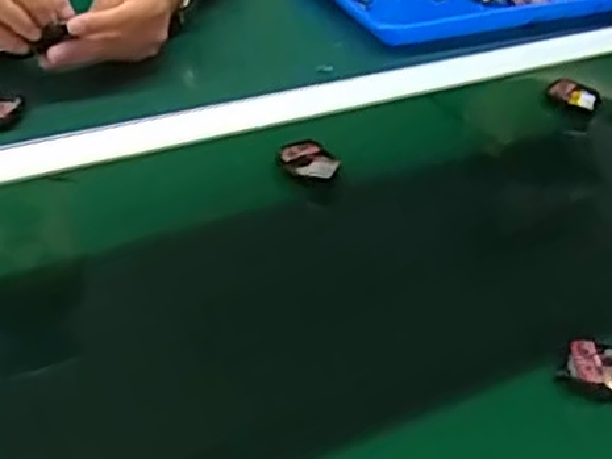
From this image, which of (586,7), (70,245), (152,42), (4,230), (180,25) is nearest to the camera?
(152,42)

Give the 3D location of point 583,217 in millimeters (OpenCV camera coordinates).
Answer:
(432, -18, 1319)

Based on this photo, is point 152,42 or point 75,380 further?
point 75,380

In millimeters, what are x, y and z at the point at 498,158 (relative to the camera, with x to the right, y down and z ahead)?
(300, -111, 1333)

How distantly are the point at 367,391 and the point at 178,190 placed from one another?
43.5 centimetres

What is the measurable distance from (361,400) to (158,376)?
0.317 meters

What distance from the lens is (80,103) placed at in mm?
721

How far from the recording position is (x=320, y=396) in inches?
52.97

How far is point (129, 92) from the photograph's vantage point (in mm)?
745

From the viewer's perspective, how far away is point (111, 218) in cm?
120.3

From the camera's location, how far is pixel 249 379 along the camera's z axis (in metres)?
1.320

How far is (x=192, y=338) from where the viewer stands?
1298mm

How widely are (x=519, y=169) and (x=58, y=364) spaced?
0.734 m

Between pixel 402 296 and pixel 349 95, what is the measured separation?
2.148 feet

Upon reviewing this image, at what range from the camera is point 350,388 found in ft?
4.450

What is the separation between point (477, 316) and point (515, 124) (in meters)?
0.307

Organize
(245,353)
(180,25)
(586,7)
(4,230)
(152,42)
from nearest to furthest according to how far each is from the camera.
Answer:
1. (152,42)
2. (180,25)
3. (586,7)
4. (4,230)
5. (245,353)

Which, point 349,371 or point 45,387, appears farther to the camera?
point 349,371

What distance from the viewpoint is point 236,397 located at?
51.39 inches

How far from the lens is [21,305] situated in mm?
1155

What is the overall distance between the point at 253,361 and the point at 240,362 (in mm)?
21

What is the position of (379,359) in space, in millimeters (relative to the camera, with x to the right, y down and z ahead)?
(117, 206, 1364)

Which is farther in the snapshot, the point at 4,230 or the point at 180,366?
the point at 180,366
